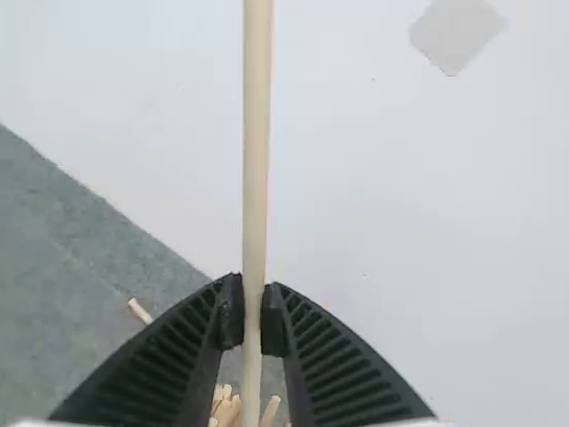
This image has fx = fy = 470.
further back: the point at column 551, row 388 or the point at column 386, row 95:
point at column 551, row 388
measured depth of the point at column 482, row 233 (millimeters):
456
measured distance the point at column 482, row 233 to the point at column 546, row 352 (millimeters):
155
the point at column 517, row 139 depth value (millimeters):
411
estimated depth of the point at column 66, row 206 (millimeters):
498
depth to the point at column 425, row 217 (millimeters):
466
